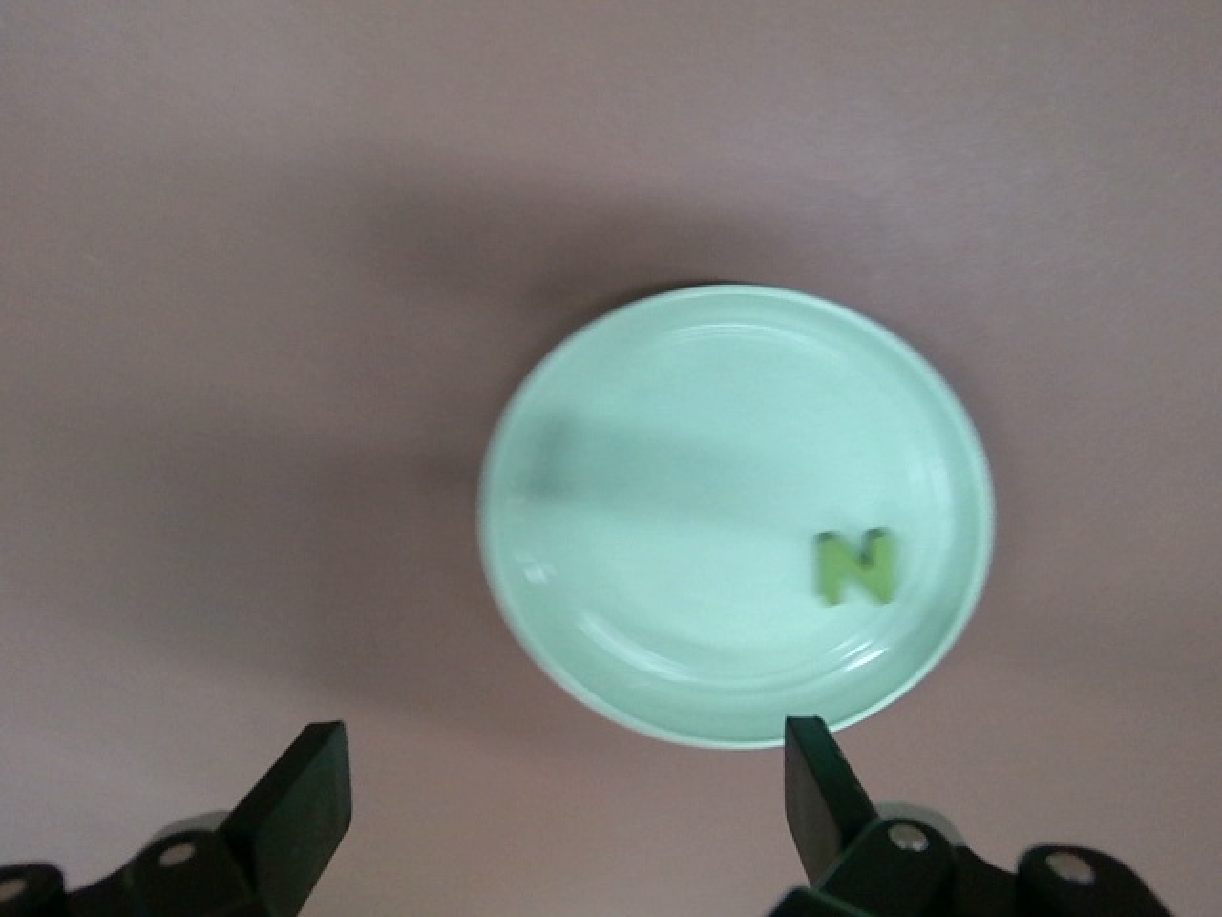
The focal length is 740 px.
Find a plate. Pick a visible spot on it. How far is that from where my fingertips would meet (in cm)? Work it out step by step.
Where the fingertips would meet: pixel (566, 730), depth ≈ 16.4 cm
Plate: pixel (736, 509), depth ≈ 31.1 cm
Forward = object depth - fingertip depth = 31.1 - 16.4 = 14.7 cm
Right of the fingertips ≈ 6.1 cm
Down from the fingertips ≈ -4.0 cm
Distance = sqrt(forward^2 + right^2 + down^2) = sqrt(14.7^2 + 6.1^2 + (-4.0)^2) = 16.4 cm
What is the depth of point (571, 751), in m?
0.37
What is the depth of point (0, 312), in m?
0.33
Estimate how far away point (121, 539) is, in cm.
36.5
